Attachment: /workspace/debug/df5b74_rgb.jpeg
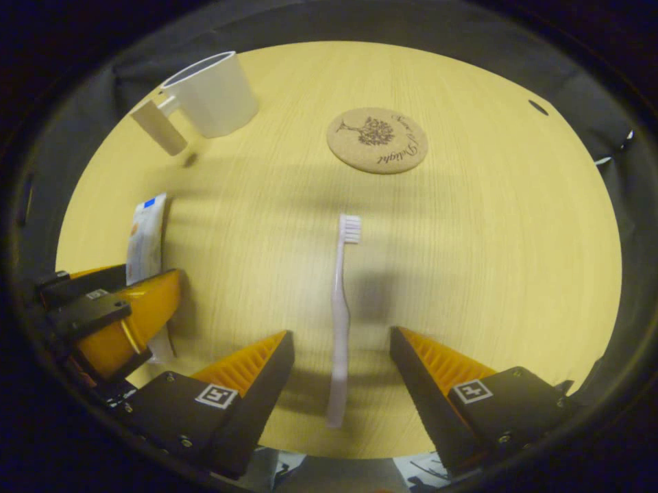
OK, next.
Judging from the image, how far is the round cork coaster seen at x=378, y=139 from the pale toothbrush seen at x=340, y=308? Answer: around 16.5 cm
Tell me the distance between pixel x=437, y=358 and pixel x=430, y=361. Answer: around 0.5 cm
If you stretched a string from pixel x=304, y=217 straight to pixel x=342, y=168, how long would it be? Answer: around 5.7 cm
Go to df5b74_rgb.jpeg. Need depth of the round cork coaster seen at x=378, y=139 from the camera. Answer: around 17.5 cm
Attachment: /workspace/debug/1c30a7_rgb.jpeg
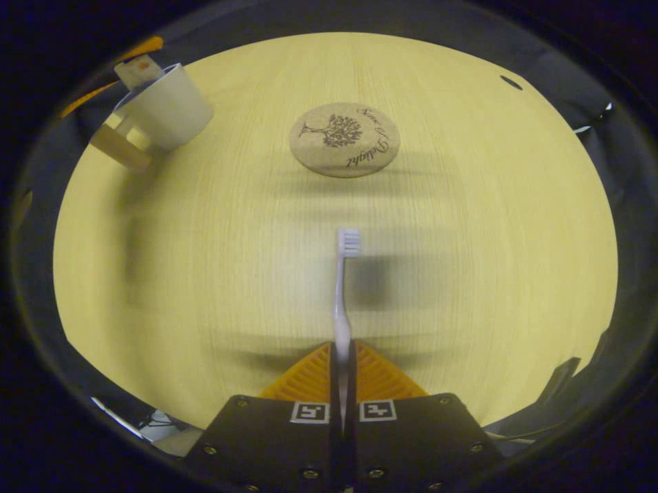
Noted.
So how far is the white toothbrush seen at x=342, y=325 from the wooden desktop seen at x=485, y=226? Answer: around 14.3 cm
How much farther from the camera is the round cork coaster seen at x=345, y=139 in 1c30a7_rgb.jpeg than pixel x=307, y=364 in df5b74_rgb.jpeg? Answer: 2.6 cm
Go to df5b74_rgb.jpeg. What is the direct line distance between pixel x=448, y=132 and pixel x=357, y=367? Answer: around 25.7 cm
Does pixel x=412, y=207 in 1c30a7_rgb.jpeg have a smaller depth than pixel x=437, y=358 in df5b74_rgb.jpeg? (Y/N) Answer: N
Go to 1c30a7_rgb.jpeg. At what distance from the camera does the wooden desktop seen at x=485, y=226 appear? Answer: around 14.7 cm
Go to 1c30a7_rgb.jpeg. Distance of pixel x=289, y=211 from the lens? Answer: around 15.9 cm
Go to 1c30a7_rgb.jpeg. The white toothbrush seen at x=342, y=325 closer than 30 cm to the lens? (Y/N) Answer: Y
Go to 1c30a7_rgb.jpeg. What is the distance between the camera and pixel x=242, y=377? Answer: around 14.0 cm
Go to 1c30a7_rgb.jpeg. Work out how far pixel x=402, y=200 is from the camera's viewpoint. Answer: around 15.5 cm
